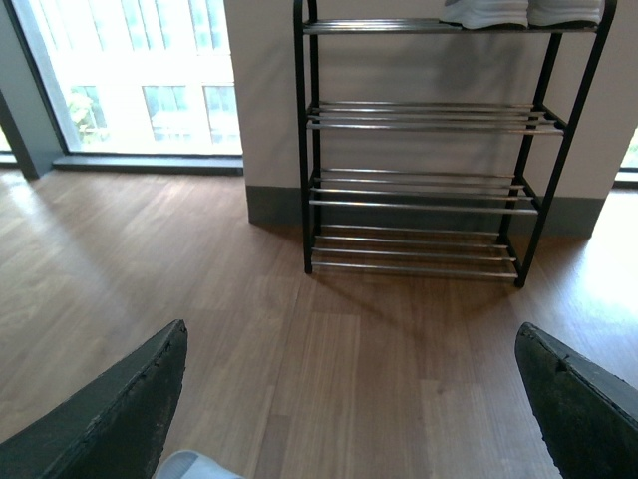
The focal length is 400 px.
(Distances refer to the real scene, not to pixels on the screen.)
distance from the spot at (490, 93) to the spot at (61, 119) ... 155.1 cm.
depth to the spot at (459, 329) ... 78.5 cm.
the spot at (15, 348) distance from viewpoint ... 76.9 cm.
farther object (the spot at (206, 458) | the spot at (565, 391)) ... The spot at (206, 458).
the spot at (490, 93) vs the spot at (61, 119) closest ... The spot at (490, 93).
the spot at (176, 234) depth estimate ... 112.5 cm.
